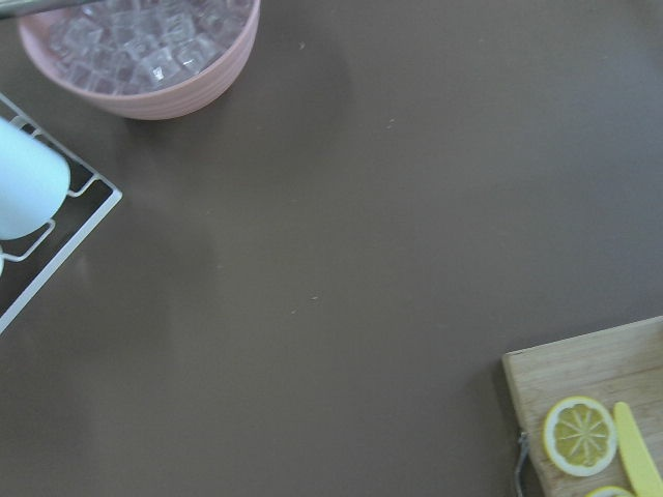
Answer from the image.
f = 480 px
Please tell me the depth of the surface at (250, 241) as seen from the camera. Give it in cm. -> 43.9 cm
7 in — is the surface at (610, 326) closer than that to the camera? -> No
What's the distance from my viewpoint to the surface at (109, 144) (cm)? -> 46.4 cm
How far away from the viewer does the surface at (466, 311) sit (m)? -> 0.422 m
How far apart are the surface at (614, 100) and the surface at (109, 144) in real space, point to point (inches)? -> 19.5 in
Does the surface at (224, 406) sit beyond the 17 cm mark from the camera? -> Yes
